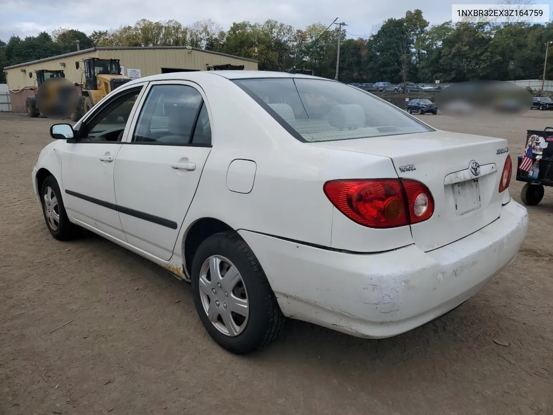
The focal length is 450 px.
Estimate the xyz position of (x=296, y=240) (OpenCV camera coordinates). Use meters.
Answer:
(0.09, 0.15, 2.06)

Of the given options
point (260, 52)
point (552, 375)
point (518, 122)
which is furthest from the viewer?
point (260, 52)

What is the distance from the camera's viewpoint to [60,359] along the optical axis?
255 centimetres

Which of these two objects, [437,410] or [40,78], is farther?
[40,78]

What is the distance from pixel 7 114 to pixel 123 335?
35.8 metres

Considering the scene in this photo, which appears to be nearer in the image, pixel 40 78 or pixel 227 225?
pixel 227 225

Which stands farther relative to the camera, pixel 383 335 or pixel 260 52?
pixel 260 52

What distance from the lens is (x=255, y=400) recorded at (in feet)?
7.32

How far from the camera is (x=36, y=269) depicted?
3.85 meters

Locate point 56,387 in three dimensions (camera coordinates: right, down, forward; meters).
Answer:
(-1.14, 0.93, 2.32)

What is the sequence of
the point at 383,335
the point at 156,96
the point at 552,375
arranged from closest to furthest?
the point at 383,335 < the point at 552,375 < the point at 156,96

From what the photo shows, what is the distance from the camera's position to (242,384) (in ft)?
7.72

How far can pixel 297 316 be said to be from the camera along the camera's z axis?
87.4 inches

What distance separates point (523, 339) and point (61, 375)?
107 inches

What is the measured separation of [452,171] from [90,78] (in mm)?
23453

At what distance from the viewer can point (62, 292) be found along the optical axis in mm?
3414

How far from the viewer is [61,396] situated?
7.41 feet

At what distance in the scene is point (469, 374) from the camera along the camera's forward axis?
95.4 inches

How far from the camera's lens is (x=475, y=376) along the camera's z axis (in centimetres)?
240

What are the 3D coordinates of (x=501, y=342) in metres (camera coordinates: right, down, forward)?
(1.37, 0.82, 2.74)

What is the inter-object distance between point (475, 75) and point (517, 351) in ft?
80.6

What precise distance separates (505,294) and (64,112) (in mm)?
23285

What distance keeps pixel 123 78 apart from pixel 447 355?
21.7 metres
